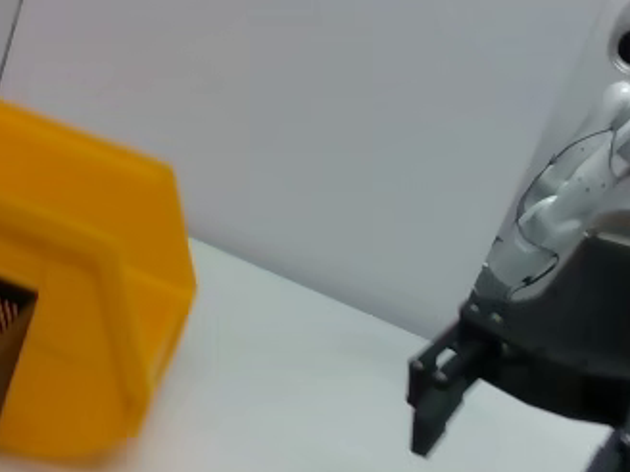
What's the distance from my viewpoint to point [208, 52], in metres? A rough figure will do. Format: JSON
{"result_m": 0.87}

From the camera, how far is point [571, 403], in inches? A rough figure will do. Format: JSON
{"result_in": 20}

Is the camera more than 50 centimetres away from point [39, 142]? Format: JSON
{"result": true}

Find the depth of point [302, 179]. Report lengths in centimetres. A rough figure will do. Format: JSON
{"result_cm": 88}

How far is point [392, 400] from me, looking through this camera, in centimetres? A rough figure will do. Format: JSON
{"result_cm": 74}

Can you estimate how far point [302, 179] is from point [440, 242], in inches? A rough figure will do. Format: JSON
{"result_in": 4}

